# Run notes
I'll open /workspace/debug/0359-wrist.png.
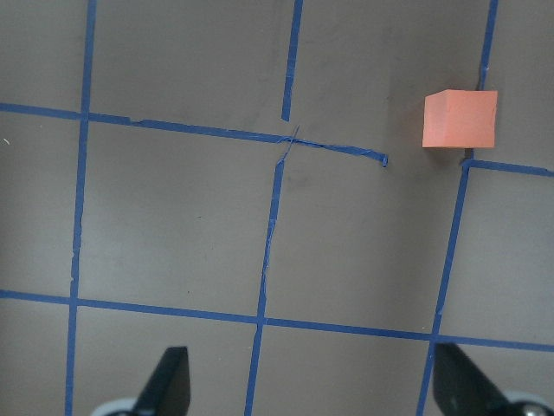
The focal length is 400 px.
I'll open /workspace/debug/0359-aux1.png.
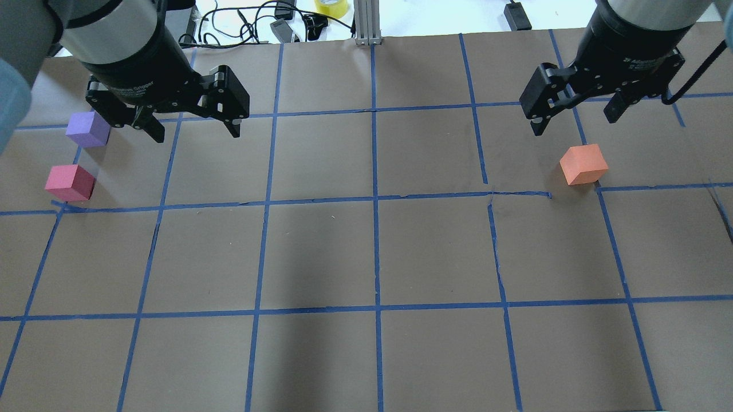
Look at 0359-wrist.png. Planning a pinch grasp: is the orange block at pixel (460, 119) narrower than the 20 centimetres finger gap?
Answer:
Yes.
